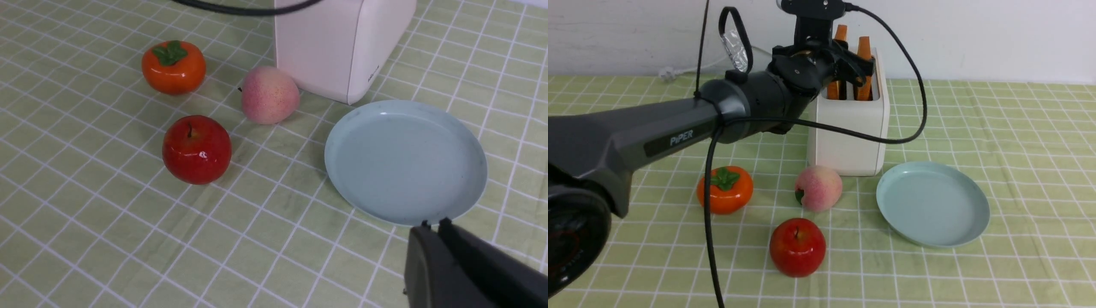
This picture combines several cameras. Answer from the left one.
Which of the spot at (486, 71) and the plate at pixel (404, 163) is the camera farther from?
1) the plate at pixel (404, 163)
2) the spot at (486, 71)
2) the spot at (486, 71)
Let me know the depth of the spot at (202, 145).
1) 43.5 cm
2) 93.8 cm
1) 43.5 cm
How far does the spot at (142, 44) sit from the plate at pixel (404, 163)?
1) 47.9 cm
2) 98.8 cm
1) 47.9 cm
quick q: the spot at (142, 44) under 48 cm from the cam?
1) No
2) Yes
1) No
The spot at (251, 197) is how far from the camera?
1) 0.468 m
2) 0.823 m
1) 0.468 m
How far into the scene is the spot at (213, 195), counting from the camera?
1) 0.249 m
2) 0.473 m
2) 0.473 m
